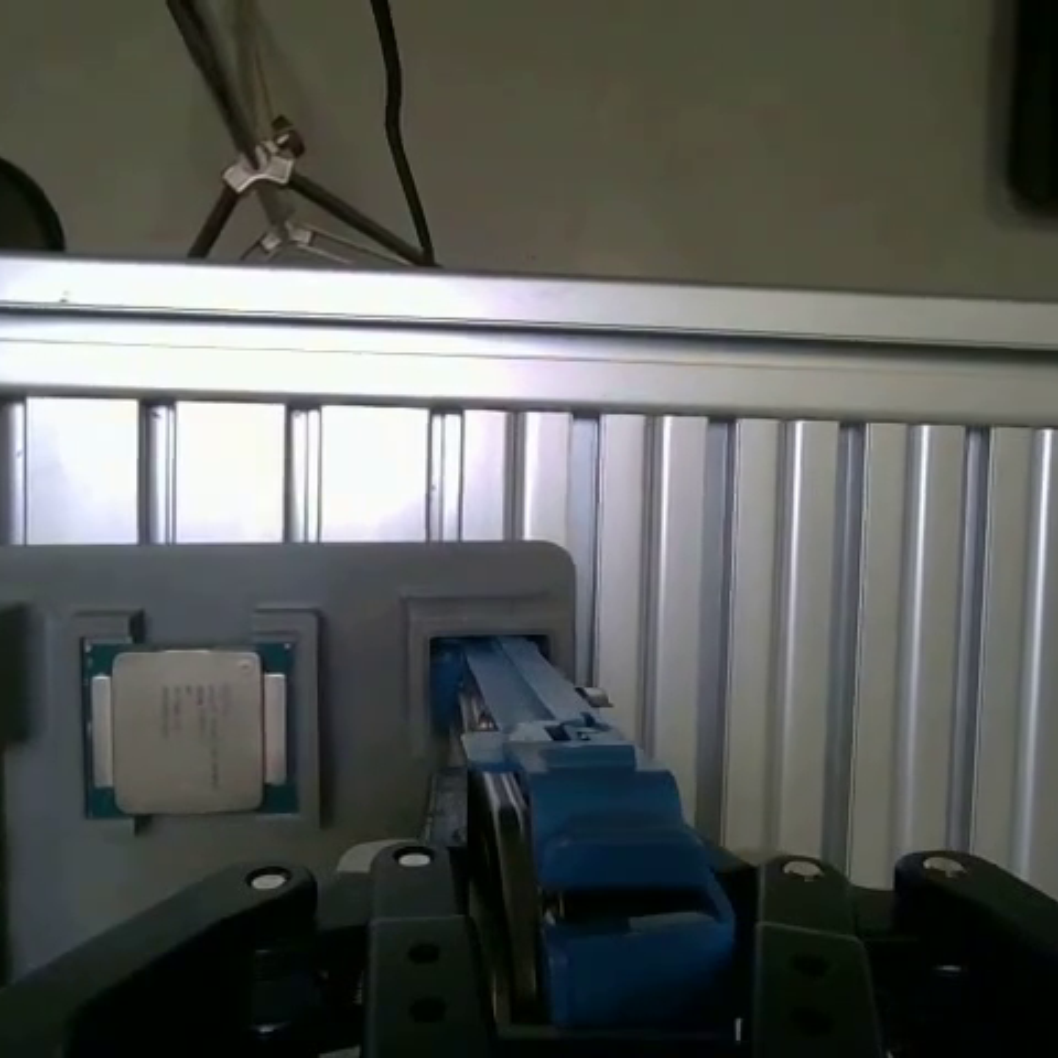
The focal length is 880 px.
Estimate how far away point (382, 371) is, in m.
0.244
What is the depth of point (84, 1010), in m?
0.082
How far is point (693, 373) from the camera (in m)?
0.252
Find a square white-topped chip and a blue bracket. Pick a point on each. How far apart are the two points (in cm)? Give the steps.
Square white-topped chip: pixel (186, 706), depth ≈ 22.1 cm
Blue bracket: pixel (611, 836), depth ≈ 11.2 cm
Offset across the image ≈ 9.0 cm
Depth offset = 22.1 - 11.2 = 10.9 cm
Total distance = sqrt(offset across the image^2 + depth offset^2) = sqrt(9.0^2 + 10.9^2) = 14.1 cm
